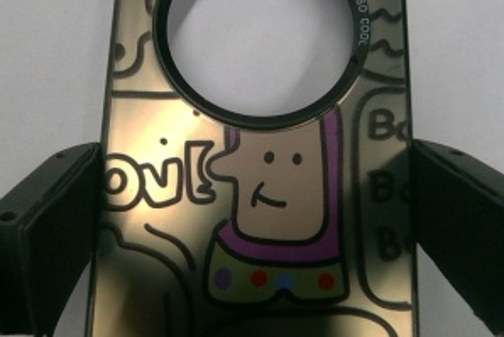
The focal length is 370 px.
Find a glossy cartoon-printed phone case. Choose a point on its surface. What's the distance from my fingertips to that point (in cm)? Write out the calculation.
Where the fingertips would meet: at (246, 163), depth ≈ 11.4 cm
Glossy cartoon-printed phone case: at (256, 243), depth ≈ 8.1 cm
Ahead = object depth - fingertip depth = 8.1 - 11.4 = -3.3 cm
Right of the fingertips ≈ 0.0 cm
Down from the fingertips ≈ 1.6 cm
Total distance = sqrt(ahead^2 + right^2 + down^2) = sqrt((-3.3)^2 + 0.0^2 + 1.6^2) = 3.7 cm
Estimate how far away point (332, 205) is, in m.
0.082
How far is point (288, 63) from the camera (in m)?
0.107
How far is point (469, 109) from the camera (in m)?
0.105
